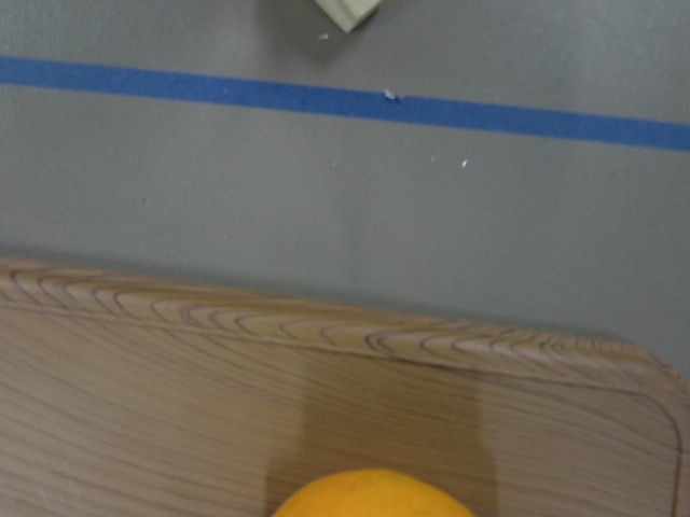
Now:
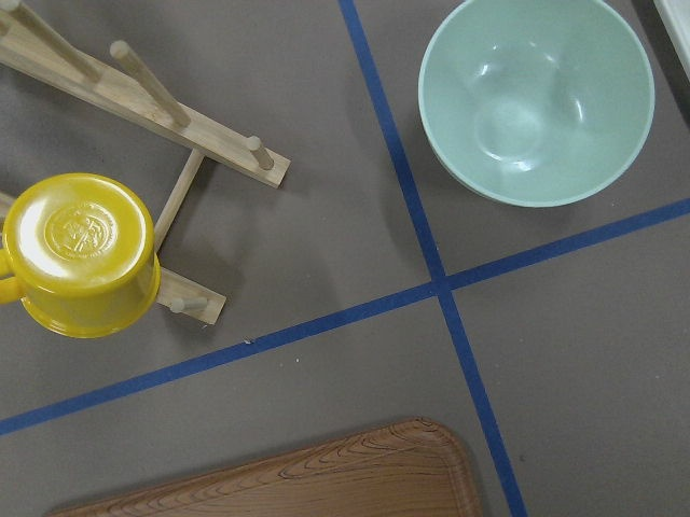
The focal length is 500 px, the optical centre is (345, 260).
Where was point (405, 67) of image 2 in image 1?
out of view
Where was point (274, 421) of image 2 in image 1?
[381, 250]
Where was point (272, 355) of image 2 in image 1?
[423, 136]
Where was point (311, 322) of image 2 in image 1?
[513, 109]
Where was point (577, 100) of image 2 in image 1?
out of view
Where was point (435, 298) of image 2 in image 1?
out of view
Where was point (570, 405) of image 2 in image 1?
out of view
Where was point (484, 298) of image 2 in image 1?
out of view
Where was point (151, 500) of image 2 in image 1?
[102, 289]
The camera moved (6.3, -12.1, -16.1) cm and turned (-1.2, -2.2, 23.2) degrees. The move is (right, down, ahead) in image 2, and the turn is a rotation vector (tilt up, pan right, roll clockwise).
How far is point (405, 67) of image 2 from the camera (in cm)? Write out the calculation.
Match in image 1: out of view, so can't triangulate
Estimated depth ≈ 34.6 cm
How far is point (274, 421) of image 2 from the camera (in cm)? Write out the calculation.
Match in image 1: (381, 250)
Lens distortion: small
Without the rotation = (381, 250) rotated by (1.2, 2.2, -23.2) degrees = (391, 222)
Shift in y = 222 - 421 = -199 px
Pixels from centre = 222 - 260 = -38 px
Depth = (focal length × move down - pixels from centre × move ahead) / shift = (500 × (-12.1) - (-38) × (-16.1)) / (-199) = (-6050 - 611.8) / (-199) = -6661.8 / (-199) = 33.5 cm
